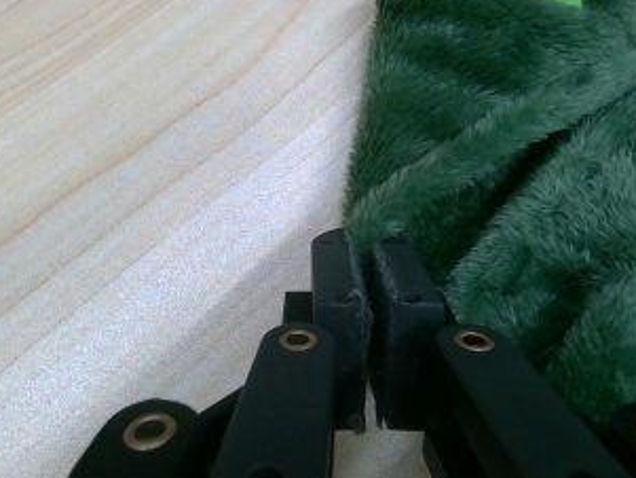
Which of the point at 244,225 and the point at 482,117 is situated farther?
the point at 244,225

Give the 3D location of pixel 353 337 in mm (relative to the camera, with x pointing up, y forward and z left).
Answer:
(-16, 76, -6)

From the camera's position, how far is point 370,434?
10.1 cm

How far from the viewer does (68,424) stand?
99 mm

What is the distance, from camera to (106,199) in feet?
0.386

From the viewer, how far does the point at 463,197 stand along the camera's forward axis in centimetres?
9.3

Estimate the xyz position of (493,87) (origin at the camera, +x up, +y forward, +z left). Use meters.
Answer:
(0.032, 0.097, -0.037)

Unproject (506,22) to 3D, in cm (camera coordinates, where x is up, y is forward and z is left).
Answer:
(4.7, 9.8, -4.1)

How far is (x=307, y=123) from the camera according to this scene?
0.429 feet

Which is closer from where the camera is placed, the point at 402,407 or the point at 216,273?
the point at 402,407

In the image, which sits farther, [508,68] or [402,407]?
[508,68]

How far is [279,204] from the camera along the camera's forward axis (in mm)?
121

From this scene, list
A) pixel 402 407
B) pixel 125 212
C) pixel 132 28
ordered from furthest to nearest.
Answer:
pixel 132 28 → pixel 125 212 → pixel 402 407

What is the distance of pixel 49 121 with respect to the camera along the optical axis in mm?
124

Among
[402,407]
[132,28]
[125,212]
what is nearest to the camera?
[402,407]

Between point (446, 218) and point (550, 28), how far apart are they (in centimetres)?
4.8

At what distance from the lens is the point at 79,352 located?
104 millimetres

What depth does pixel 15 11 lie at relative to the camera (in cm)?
13.6

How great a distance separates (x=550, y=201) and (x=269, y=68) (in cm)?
8.8

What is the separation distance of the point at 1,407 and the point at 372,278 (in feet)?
0.280

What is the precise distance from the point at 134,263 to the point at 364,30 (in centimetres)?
9.9

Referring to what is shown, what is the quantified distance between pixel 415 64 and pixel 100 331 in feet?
0.310
